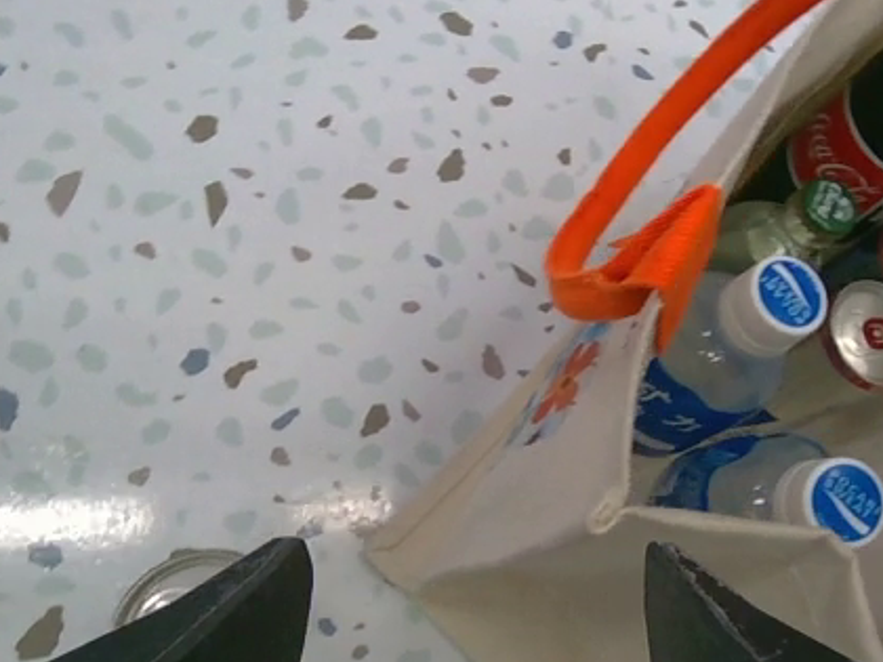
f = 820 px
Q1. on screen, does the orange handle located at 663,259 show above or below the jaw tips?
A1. above

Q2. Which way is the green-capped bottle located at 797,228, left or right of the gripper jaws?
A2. right

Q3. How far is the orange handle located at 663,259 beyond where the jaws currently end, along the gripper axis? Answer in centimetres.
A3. ~8.7 cm

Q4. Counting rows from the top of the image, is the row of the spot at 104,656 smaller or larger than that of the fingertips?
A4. larger

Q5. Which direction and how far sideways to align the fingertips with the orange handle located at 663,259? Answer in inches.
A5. right 1.8 in

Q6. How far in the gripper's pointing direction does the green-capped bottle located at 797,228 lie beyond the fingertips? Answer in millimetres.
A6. ~209 mm

